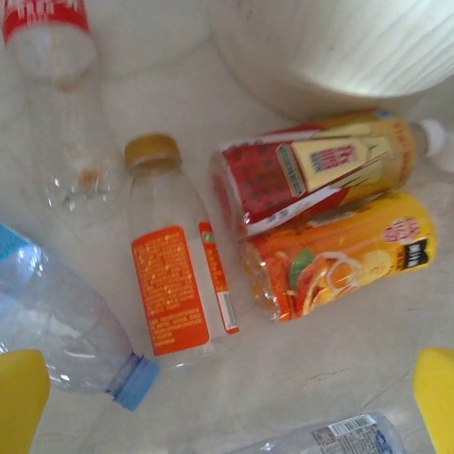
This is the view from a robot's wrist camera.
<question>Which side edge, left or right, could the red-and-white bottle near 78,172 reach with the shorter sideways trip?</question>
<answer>Left.</answer>
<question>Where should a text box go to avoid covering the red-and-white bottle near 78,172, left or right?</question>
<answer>Right.</answer>
